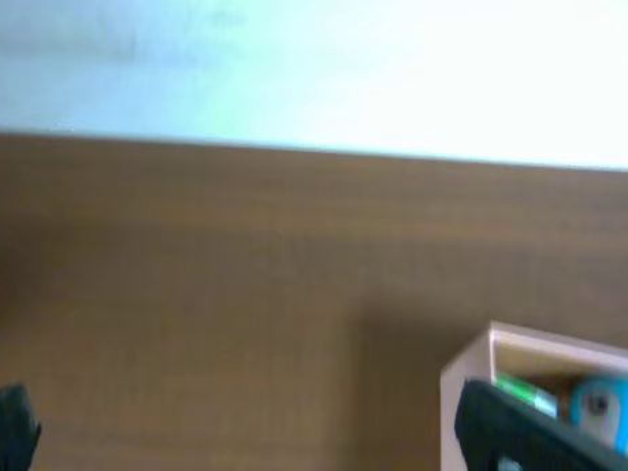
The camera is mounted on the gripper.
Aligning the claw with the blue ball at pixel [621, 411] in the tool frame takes 0.26 meters to the right and 0.17 meters down.
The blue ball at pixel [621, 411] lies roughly 0.35 meters from the fingertips.
